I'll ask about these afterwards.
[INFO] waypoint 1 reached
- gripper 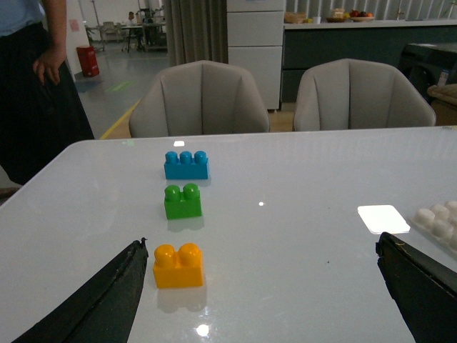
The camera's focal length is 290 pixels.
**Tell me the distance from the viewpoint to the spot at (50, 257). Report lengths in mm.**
453 millimeters

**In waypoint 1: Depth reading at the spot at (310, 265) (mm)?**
415 millimeters

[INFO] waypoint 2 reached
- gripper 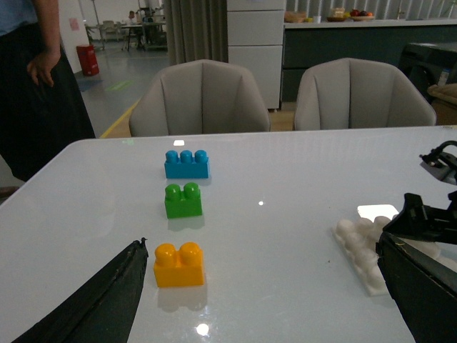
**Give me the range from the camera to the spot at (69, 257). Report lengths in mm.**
447 millimeters

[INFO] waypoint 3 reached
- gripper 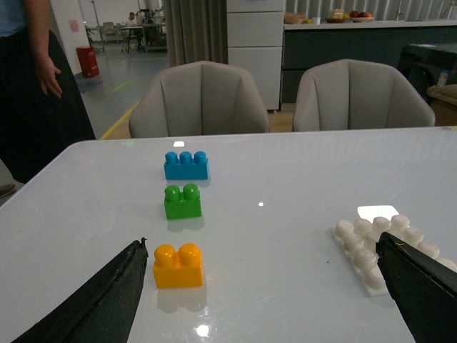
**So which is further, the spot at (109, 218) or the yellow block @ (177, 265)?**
the spot at (109, 218)

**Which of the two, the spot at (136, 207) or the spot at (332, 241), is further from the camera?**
the spot at (136, 207)

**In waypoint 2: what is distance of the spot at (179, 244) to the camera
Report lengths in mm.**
460 millimeters

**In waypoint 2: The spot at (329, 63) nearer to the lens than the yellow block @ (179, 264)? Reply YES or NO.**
NO

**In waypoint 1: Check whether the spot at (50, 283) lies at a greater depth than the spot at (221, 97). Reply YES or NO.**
NO

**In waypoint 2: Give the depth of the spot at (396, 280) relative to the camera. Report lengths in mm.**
89 millimeters

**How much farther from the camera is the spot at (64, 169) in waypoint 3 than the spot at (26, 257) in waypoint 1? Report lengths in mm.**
262 millimeters

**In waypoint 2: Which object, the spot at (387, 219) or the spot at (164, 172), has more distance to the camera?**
the spot at (164, 172)

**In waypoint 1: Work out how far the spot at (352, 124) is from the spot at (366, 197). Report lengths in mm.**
568 millimeters

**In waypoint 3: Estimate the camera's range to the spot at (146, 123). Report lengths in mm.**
979 millimeters

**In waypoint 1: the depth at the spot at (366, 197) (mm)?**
557 millimeters

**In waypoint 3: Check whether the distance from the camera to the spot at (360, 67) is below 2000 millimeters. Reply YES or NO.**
YES

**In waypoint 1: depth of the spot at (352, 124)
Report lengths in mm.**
1042 millimeters

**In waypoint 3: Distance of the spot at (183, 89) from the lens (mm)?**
1028 millimeters

